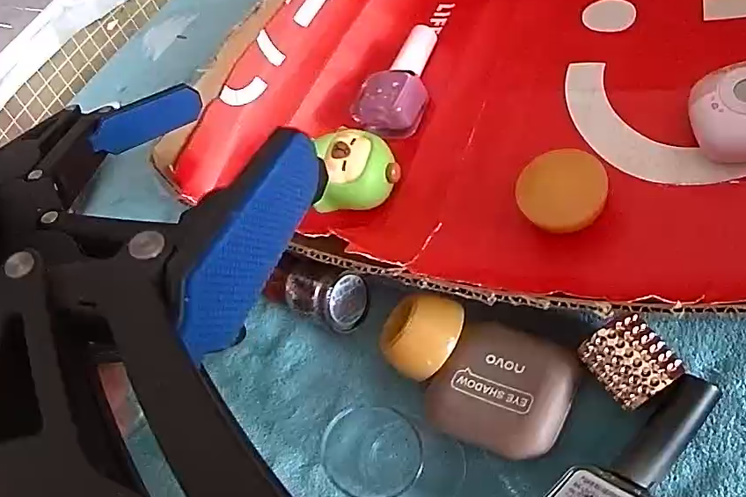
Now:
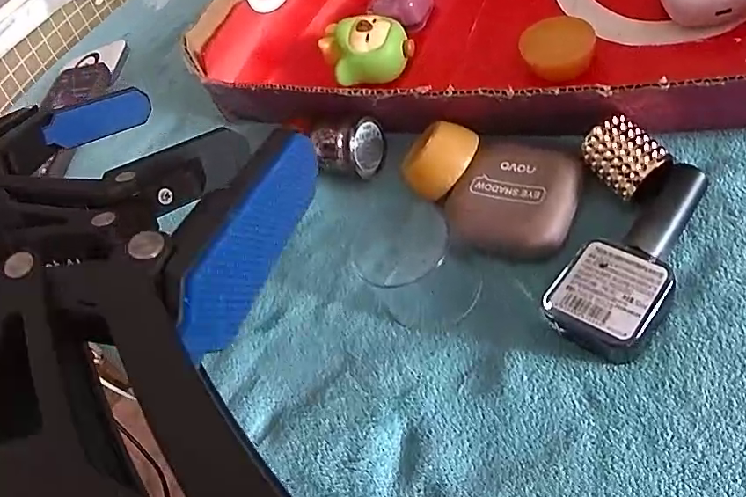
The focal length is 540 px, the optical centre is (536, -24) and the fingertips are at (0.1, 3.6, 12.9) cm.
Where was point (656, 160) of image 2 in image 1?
[665, 377]
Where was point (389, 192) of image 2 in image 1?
[371, 354]
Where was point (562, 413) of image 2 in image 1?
out of view
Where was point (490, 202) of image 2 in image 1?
[472, 402]
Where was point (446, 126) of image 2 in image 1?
[427, 303]
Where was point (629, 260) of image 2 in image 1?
[616, 495]
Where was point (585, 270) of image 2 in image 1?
out of view
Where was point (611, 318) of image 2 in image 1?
out of view
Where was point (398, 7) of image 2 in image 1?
[385, 111]
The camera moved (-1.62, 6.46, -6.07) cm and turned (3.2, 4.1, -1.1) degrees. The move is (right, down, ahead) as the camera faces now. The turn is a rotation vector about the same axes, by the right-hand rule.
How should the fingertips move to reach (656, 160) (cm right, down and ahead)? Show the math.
Match in image 1: (665, 377)
Lens distortion: too large to triangulate
Depth by eye ≈ 18.4 cm
Right of the camera ≈ 4.3 cm
Down from the camera ≈ 6.6 cm
From the fingertips = (right, down, depth) − fingertips = (4.3, 6.6, 18.4) − (0.1, 3.6, 12.9) = (4.2, 3.0, 5.5) cm
Would the fingertips close on that exact spot? no
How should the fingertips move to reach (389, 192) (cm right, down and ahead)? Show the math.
Match in image 1: (371, 354)
Lens distortion: too large to triangulate
Depth by eye ≈ 22.1 cm
Right of the camera ≈ -6.6 cm
Down from the camera ≈ 9.6 cm
From the fingertips = (right, down, depth) − fingertips = (-6.6, 9.6, 22.1) − (0.1, 3.6, 12.9) = (-6.7, 6.0, 9.2) cm
Would the fingertips close on that exact spot? no
